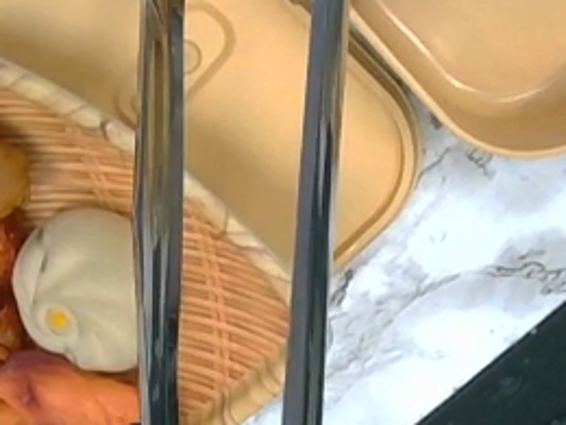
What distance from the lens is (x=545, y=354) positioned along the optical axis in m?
0.345

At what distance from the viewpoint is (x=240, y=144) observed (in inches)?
11.99

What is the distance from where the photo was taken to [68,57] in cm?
29.4

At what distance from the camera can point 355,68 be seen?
292mm

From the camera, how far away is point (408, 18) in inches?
11.53

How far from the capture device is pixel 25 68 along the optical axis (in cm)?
26.9

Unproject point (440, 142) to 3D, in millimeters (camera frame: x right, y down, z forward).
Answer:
(56, -24, 314)

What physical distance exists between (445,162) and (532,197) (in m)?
0.036

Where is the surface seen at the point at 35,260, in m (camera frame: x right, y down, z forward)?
(-0.083, 0.016, 0.286)

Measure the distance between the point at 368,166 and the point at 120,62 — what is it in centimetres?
9.2

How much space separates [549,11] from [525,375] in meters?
0.144

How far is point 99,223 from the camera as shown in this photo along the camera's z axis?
0.285 metres

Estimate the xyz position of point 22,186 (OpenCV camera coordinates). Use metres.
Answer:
(-0.085, -0.008, 0.282)

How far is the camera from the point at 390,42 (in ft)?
0.949

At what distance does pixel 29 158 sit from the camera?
28.8 cm

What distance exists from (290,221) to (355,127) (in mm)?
41
